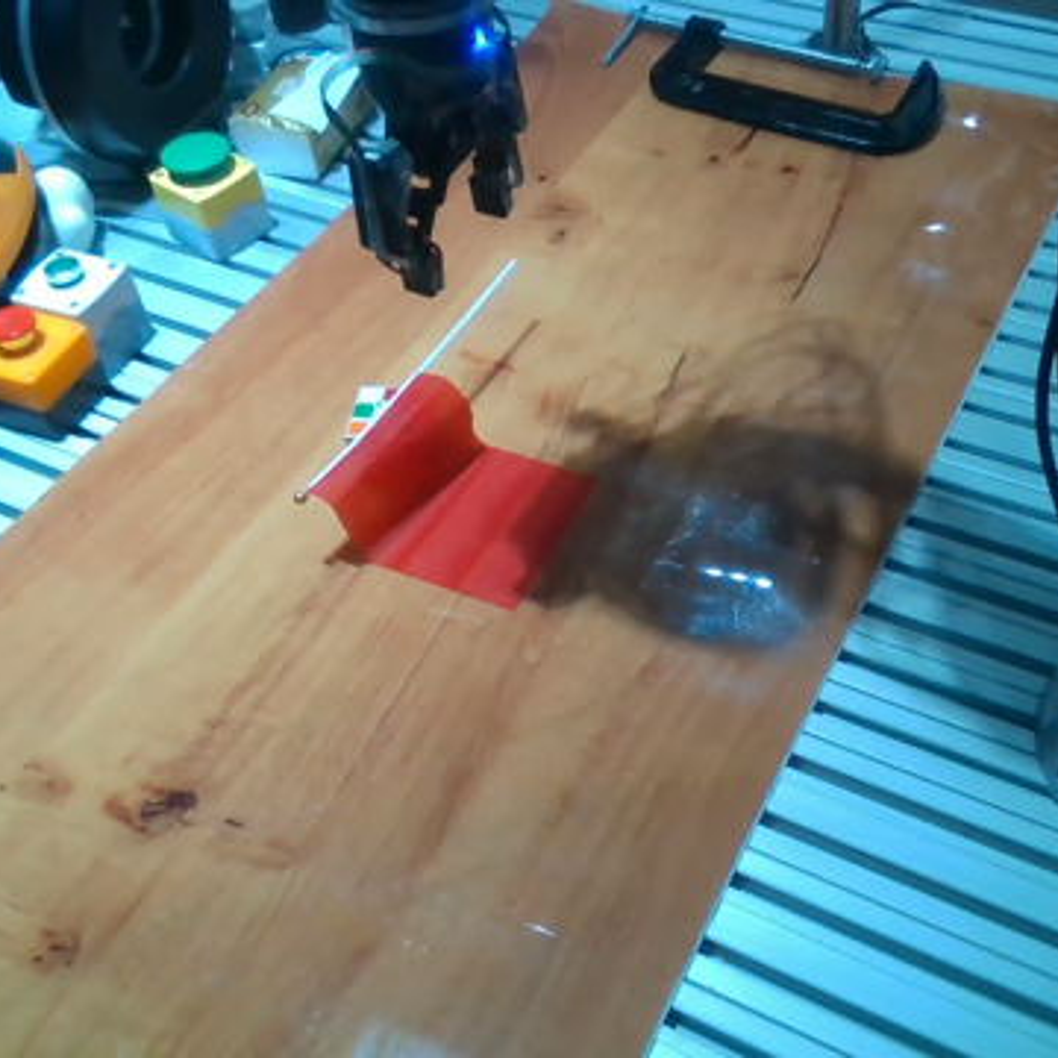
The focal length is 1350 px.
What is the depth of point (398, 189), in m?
0.74
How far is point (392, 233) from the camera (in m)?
0.75
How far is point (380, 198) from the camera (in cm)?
73.7
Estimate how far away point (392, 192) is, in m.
0.73
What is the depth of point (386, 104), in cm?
73.3
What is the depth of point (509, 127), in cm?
83.6
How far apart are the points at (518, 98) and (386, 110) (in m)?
0.11
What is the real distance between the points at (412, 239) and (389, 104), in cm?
7.6
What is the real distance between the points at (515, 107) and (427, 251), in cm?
11.3
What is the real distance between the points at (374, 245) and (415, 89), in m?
0.09
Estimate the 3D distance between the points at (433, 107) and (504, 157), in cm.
10.7
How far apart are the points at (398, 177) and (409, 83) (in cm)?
4.9
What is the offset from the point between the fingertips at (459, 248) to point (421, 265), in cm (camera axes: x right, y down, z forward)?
-1.6, 2.0, -4.7
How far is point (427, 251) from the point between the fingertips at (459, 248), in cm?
5.7
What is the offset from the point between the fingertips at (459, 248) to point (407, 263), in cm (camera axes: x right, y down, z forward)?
-2.4, 1.9, -5.1
